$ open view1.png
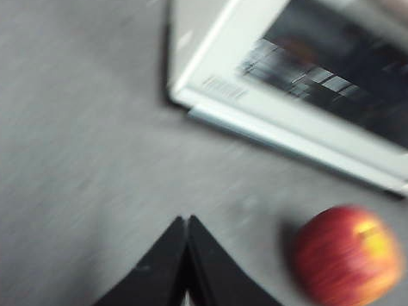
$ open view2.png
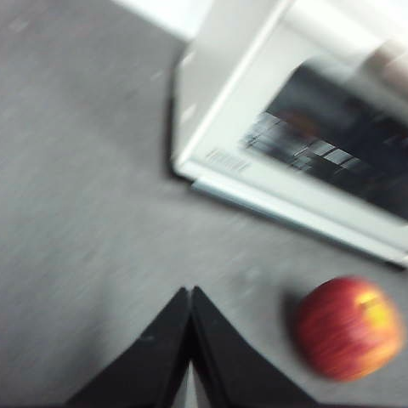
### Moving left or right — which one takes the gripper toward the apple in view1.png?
Right.

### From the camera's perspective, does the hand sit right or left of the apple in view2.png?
Left.

